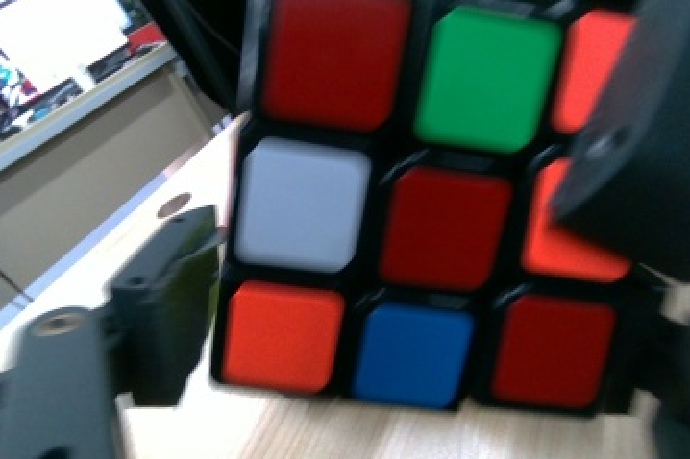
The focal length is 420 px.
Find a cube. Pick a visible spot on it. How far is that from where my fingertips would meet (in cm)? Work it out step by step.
Where the fingertips would meet: at (355, 235), depth ~ 11.2 cm
Cube: at (316, 208), depth ~ 8.1 cm
Forward = object depth - fingertip depth = 8.1 - 11.2 = -3.1 cm
Right of the fingertips ~ -1.0 cm
Down from the fingertips ~ -0.6 cm
Straight-line distance = sqrt(forward**2 + right**2 + down**2) = sqrt((-3.1)**2 + (-1.0)**2 + (-0.6)**2) = 3.3 cm
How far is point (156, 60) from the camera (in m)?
1.612
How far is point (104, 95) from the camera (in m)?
1.486
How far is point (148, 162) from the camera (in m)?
1.650
